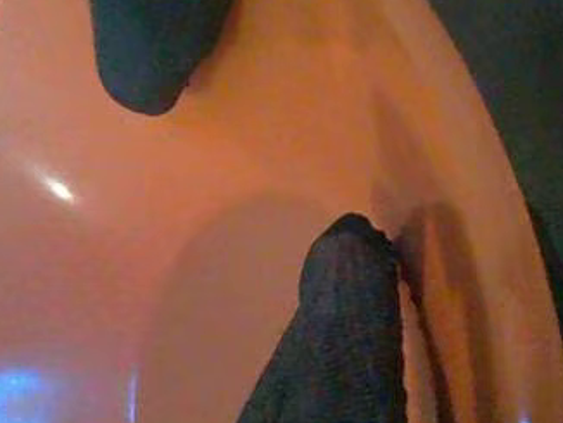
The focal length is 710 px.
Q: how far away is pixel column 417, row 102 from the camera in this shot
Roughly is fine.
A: Around 7 cm
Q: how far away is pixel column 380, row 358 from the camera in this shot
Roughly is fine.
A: Around 7 cm
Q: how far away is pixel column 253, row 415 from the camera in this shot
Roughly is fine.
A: Around 7 cm
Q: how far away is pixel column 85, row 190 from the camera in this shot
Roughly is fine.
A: Around 20 cm
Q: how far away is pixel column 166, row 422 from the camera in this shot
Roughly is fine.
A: Around 19 cm
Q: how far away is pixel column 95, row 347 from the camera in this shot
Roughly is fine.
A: Around 20 cm
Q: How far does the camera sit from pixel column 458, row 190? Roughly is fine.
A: Around 6 cm
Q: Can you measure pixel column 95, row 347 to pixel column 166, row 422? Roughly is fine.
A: Around 3 cm
